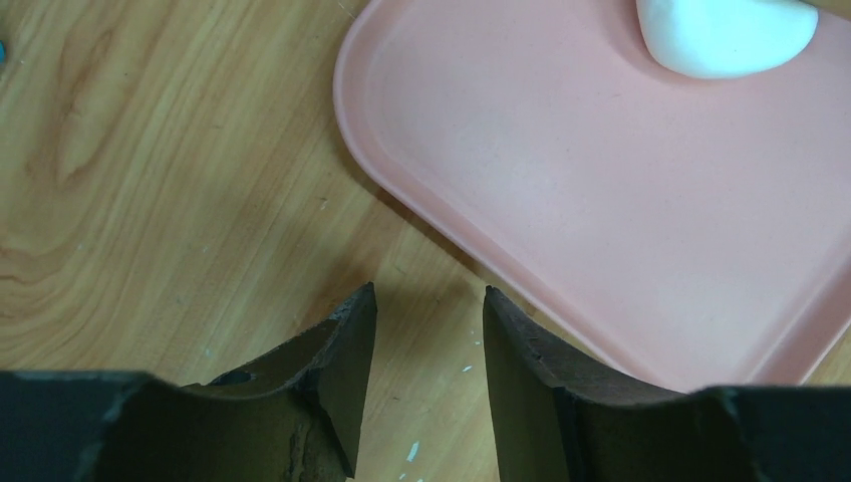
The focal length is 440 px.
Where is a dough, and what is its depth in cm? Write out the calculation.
Pixel: (717, 39)
Edges: (644, 39), (810, 39)
Size in pixels = 810 - 644 = 166 px
True size ≈ 5.7 cm
Depth = focal length * true size / size in pixels = 440 * 5.7 / 166 = 15.1 cm
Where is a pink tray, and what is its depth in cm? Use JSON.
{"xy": [639, 186], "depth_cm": 16.6}
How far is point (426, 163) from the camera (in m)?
0.150
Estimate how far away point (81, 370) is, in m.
0.140
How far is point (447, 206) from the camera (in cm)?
15.3
